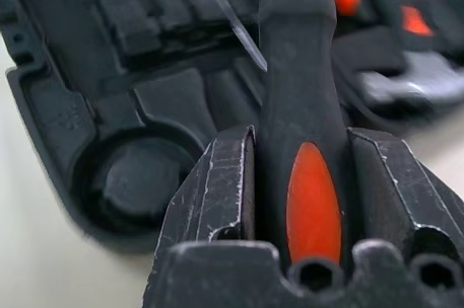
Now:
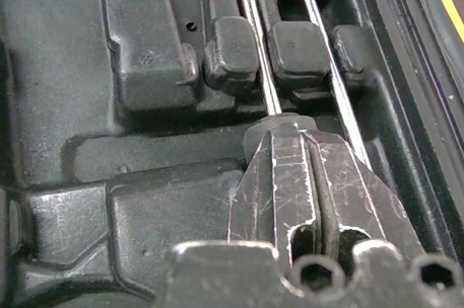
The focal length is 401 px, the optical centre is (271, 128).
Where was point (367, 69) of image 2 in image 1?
[248, 14]
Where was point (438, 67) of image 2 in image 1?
hidden
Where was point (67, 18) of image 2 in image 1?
[79, 24]
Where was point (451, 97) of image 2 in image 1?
hidden
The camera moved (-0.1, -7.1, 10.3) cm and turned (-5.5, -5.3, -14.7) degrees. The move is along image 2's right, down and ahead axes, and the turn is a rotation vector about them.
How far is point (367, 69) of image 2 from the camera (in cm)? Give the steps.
Match in image 1: (248, 14)
Lens distortion: small
Without the rotation = (248, 14) rotated by (5.5, 5.3, 14.7) degrees = (320, -26)
Parallax in y = -26 − 69 = -95 px
Pixels from centre = -26 − 128 = -154 px
Depth = (focal length × move down − pixels from centre × move ahead) ÷ parallax = (401 × (-7.1) − (-154) × 10.3) ÷ (-95) = (-2847.1 − (-1586.2)) ÷ (-95) = -1260.9 ÷ (-95) = 13.3 cm
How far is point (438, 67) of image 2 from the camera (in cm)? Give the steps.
Match in image 1: hidden, so can't triangulate
Depth by eye ≈ 13.6 cm
